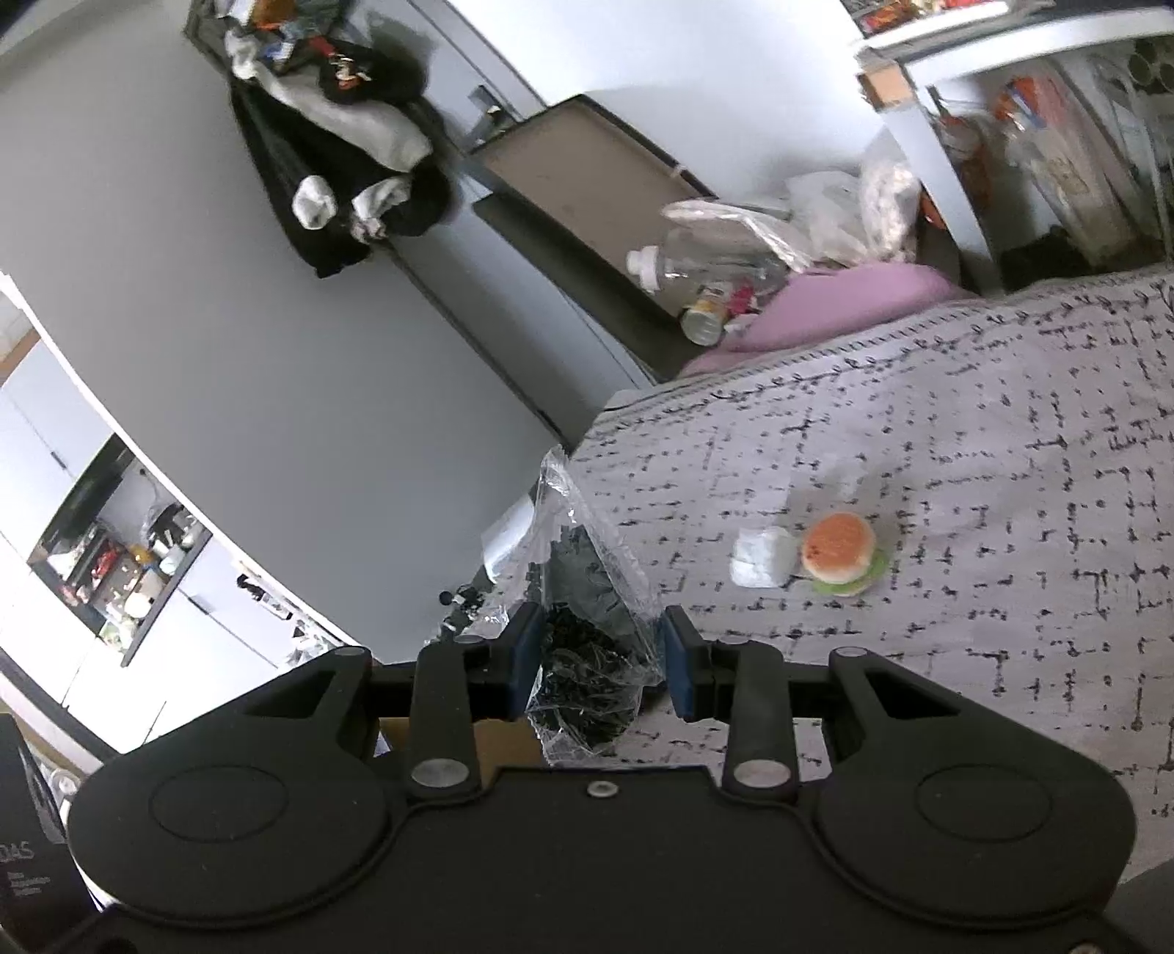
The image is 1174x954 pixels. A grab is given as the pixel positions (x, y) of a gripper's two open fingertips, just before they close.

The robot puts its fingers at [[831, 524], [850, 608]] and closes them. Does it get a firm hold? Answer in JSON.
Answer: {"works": true}

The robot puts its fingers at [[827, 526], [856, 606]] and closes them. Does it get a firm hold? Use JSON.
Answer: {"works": true}

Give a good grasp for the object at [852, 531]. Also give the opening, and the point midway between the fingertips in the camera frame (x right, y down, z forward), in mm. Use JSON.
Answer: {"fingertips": [[801, 594], [889, 528]], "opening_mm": 72, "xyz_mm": [156, 51, 327]}

